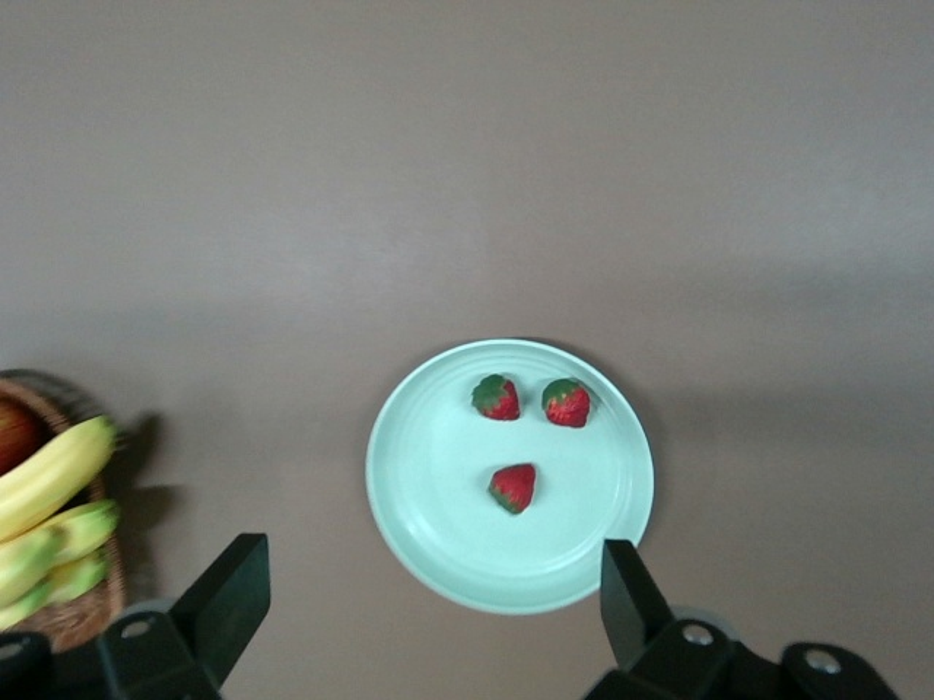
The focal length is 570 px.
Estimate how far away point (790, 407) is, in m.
0.38
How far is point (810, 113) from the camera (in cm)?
35.3
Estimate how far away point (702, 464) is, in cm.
39.6
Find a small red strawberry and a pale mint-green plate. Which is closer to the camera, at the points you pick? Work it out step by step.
Small red strawberry: at (493, 394), depth: about 38.2 cm
Pale mint-green plate: at (491, 560), depth: about 42.5 cm
Depths: 38.2 < 42.5
Closer to the camera: small red strawberry
